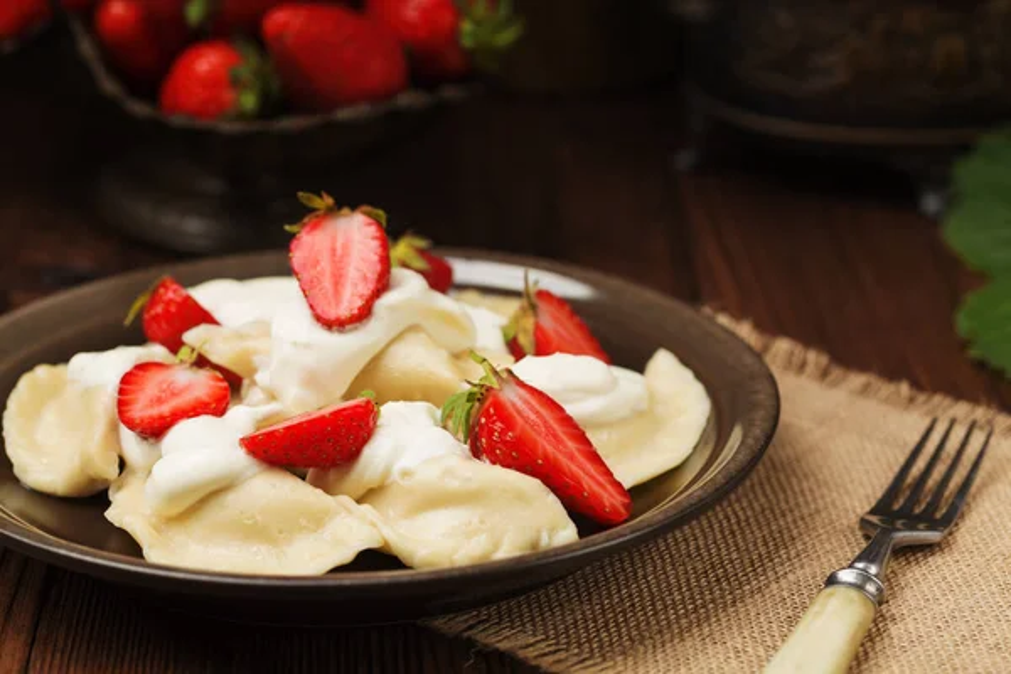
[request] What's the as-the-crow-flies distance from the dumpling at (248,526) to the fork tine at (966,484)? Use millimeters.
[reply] About 218 mm, straight-line.
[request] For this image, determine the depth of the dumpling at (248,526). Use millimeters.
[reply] It's about 566 mm away.
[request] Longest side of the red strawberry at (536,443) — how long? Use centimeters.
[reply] 5.6 cm.
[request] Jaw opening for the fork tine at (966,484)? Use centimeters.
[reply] I'd estimate 0.3 cm.
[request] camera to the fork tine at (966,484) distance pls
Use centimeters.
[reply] That's 63.7 cm.
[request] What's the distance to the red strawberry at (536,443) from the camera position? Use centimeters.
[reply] Estimated at 57.5 cm.
